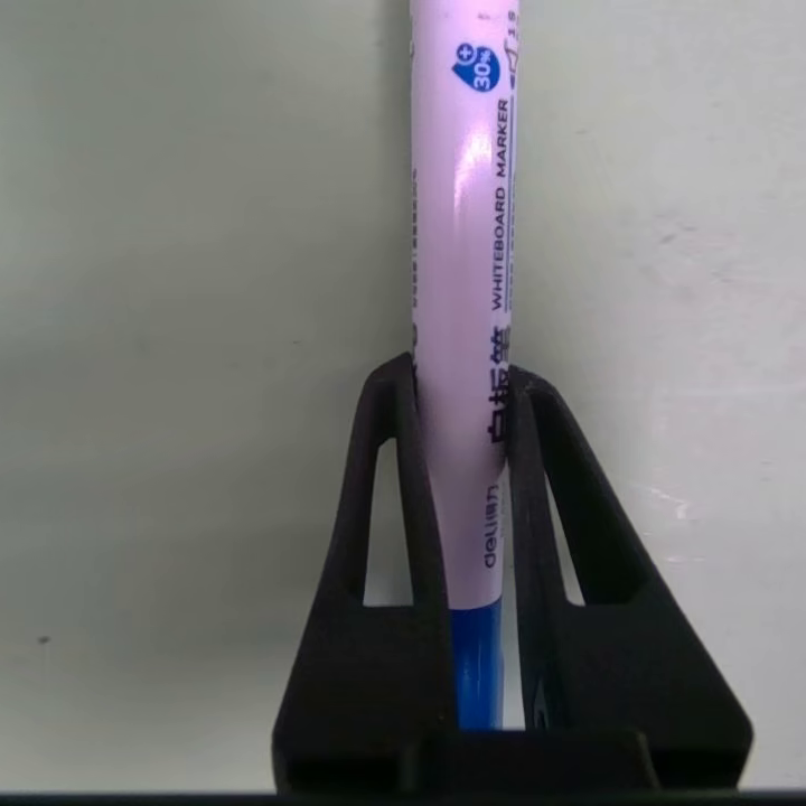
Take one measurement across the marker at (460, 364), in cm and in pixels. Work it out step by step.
Actual span ~ 1.5 cm
Edge pixels: (414, 364), (508, 364)
Span in pixels = 508 - 414 = 94 px
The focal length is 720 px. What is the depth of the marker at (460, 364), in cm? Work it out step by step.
Distance = focal length * actual span / span in pixels = 720 * 1.5 / 94 = 11.5 cm
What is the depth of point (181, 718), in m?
0.14
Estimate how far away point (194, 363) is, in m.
0.13
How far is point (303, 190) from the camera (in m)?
0.12
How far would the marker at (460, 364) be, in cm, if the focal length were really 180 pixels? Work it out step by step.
Distance = focal length * actual span / span in pixels = 180 * 1.5 / 94 = 2.9 cm
